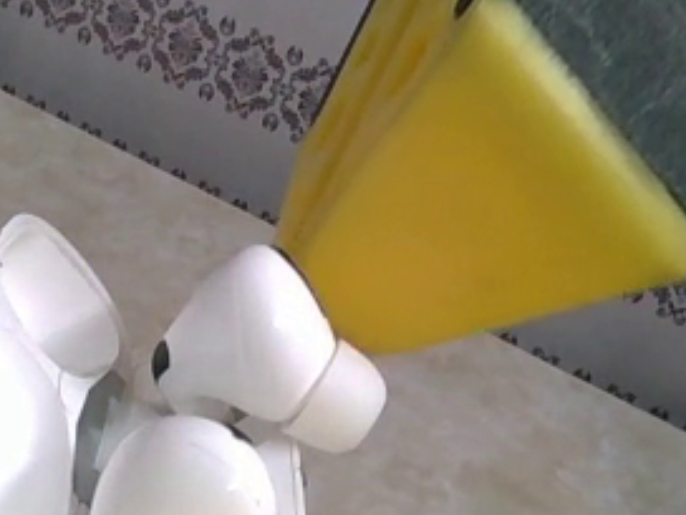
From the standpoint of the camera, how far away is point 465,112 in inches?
3.92

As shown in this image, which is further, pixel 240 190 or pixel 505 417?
pixel 240 190

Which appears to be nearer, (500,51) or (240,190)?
(500,51)

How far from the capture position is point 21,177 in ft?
2.168

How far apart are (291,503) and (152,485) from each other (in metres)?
0.017

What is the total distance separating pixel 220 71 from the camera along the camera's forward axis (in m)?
0.794

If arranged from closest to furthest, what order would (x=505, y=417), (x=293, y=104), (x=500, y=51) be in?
(x=500, y=51) < (x=505, y=417) < (x=293, y=104)

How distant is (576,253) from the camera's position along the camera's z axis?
4.04 inches

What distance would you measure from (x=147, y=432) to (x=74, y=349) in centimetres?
2.8

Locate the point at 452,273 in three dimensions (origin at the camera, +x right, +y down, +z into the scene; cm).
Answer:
(1.1, 0.2, 10.7)

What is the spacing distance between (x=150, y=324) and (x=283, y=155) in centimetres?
27.0

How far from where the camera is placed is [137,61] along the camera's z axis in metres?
0.813

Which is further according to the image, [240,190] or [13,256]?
[240,190]

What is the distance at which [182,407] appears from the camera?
10.3 centimetres

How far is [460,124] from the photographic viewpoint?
100 millimetres

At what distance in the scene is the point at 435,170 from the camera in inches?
4.04

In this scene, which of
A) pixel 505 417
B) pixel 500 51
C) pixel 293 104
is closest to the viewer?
pixel 500 51

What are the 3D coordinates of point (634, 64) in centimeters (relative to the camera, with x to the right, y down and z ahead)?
(2.7, -1.8, 10.0)

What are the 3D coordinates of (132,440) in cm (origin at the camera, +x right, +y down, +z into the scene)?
(-1.7, 1.5, 7.9)

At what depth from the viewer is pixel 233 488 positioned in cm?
7.5

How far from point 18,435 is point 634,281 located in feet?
0.199

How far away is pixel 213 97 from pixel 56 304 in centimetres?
71.5
